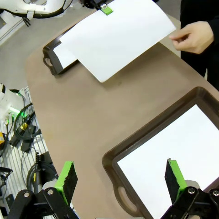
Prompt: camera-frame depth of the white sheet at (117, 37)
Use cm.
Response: 46.0 cm from the camera.

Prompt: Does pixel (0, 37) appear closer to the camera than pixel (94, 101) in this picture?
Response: no

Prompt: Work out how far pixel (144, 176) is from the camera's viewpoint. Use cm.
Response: That's 42.8 cm.

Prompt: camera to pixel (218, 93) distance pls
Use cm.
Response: Looks like 45.1 cm.

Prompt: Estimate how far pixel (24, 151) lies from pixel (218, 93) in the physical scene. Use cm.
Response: About 90.0 cm, straight-line.

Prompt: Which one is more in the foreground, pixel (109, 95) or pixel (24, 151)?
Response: Pixel (109, 95) is the nearer one.

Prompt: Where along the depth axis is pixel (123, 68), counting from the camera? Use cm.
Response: That's 61.6 cm.

